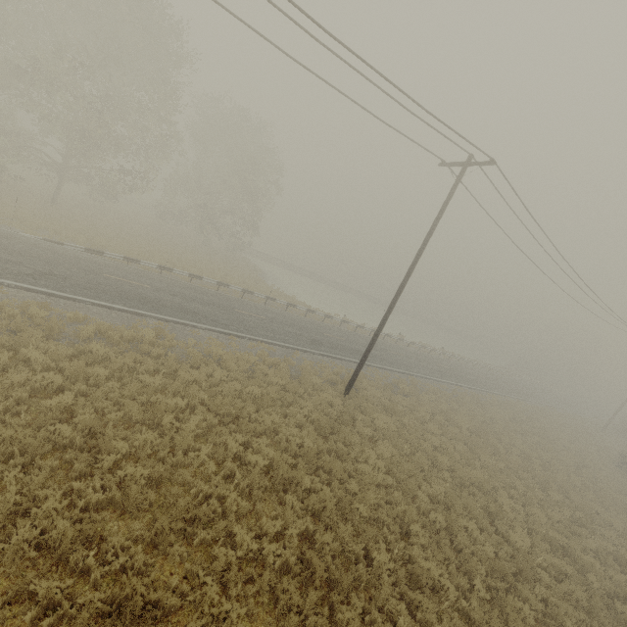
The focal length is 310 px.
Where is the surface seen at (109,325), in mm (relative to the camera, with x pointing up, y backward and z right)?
(-454, -11617, -7569)

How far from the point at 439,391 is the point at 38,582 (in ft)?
75.9

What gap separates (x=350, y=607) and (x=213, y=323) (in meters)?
13.4

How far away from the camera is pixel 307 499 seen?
8250mm

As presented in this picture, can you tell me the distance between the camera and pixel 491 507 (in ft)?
37.8

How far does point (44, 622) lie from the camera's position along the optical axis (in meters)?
4.40

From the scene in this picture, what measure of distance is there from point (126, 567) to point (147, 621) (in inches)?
36.2

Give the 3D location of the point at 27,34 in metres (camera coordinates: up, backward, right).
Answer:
(17.32, -19.48, -17.75)

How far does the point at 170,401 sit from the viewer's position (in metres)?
9.35

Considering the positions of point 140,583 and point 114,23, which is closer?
point 140,583

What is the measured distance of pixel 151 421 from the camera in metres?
8.80

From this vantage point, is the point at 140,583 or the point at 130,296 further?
the point at 130,296

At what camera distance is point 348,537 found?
7.47 m

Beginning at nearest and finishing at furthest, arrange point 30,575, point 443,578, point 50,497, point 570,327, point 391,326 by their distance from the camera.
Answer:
1. point 30,575
2. point 50,497
3. point 443,578
4. point 391,326
5. point 570,327

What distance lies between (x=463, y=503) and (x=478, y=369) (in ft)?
114

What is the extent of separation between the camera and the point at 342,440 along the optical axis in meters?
11.6

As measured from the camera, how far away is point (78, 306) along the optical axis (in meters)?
13.0

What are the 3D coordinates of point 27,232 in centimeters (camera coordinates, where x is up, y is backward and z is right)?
(470, -1823, -1661)

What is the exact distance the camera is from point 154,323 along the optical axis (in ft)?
47.4

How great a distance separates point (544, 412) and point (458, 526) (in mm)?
30664

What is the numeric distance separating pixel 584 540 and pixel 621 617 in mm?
3790

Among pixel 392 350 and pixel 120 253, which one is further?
pixel 392 350

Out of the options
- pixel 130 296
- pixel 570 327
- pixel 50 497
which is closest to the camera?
pixel 50 497
